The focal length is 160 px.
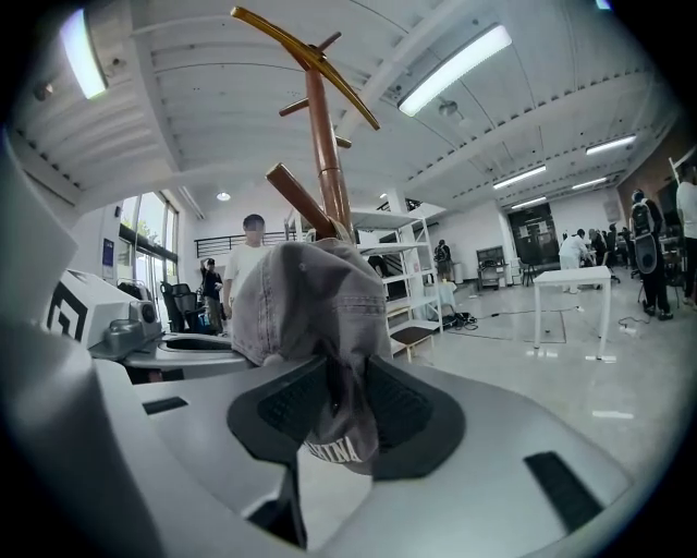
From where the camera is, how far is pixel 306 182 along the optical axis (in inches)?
91.69

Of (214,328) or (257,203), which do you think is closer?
(214,328)

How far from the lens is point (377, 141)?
1.908 m

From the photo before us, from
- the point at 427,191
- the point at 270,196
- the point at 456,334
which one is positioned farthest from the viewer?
the point at 270,196

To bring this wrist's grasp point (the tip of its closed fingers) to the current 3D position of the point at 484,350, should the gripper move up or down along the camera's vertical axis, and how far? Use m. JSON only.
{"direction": "down", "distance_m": 0.836}

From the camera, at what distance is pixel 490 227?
3827mm

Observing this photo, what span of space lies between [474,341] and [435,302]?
92.5cm

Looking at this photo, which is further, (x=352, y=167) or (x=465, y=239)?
(x=465, y=239)

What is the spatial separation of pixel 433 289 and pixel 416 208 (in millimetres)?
3228

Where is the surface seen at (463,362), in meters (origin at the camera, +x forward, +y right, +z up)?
(1.472, 1.257, -0.950)

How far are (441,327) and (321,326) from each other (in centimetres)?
274.8

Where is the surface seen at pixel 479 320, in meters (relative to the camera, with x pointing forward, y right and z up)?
(2.341, 2.245, -0.773)

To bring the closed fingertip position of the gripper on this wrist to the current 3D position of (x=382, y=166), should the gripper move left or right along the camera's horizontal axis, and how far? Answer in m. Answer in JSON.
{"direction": "right", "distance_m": 0.592}

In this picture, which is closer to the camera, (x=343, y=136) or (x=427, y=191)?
(x=343, y=136)

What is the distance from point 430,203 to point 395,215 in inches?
101.48

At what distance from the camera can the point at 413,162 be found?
248.1 cm

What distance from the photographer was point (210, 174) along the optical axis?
1.537 m

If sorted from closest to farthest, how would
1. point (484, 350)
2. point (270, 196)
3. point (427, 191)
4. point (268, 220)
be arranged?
1. point (484, 350)
2. point (427, 191)
3. point (270, 196)
4. point (268, 220)

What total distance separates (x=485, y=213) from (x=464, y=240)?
3.437 ft

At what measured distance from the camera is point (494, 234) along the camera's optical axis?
3.768 metres

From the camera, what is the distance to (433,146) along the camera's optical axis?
6.655 ft

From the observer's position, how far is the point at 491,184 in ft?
9.946

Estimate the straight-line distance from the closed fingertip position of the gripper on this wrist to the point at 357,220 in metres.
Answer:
2.115

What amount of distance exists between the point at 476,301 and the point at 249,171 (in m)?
5.148

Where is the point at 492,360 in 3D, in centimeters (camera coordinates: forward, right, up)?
(131.4, 154.3, -90.4)

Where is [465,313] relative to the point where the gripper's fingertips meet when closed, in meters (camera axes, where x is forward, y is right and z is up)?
(2.407, 2.062, -0.605)

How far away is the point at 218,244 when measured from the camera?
5122mm
